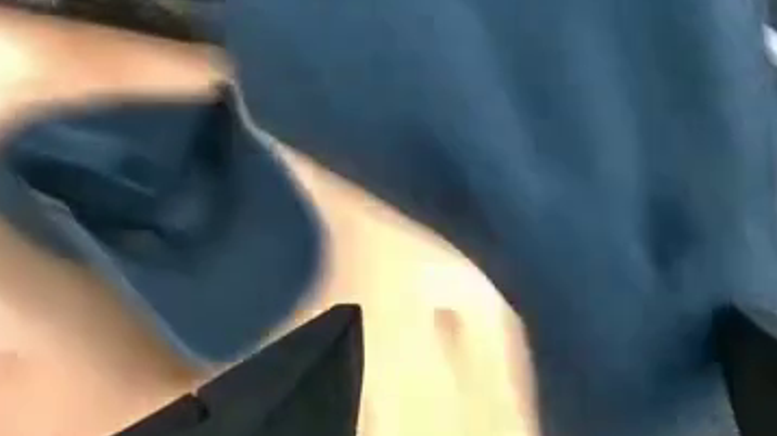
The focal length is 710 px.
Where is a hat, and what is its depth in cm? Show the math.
Pixel: (144, 185)
Edges: (62, 111), (304, 292)
Size in pixels = √((304 - 62)² + (292 - 111)²) = 302 px
Real size ≈ 20.5 cm
Depth = focal length · real size / size in pixels = 710 · 20.5 / 302 = 48.2 cm
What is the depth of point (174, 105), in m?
0.540
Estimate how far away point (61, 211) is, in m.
0.416
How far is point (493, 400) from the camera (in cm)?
55.4
